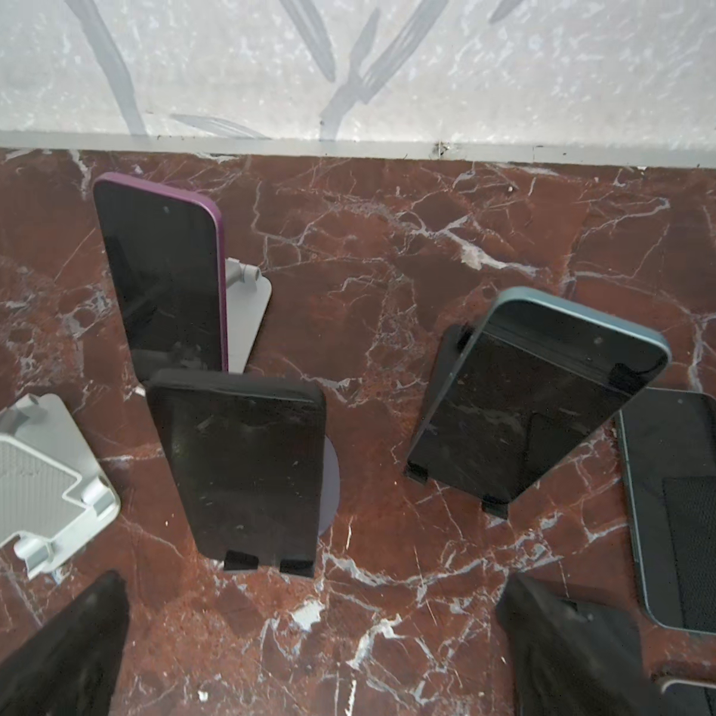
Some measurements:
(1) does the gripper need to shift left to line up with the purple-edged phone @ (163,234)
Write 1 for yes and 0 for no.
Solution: 1
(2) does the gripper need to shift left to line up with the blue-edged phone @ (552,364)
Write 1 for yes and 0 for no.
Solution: 0
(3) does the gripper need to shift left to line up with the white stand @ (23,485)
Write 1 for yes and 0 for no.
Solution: 1
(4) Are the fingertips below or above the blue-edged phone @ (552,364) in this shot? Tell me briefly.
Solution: In the shot, the fingertips are below the blue-edged phone @ (552,364).
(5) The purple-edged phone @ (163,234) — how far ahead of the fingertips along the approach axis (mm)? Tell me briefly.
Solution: Estimated 156 mm.
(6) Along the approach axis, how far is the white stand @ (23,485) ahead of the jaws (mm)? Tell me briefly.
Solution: 121 mm.
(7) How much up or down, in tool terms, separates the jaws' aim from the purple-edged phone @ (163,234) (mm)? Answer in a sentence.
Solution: You need 48 mm up.
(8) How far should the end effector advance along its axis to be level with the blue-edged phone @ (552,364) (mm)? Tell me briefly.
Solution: Around 97 mm to go.
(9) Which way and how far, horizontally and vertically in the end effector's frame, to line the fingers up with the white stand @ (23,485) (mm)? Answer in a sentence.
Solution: It's 165 mm left and 80 mm down in the gripper's frame.
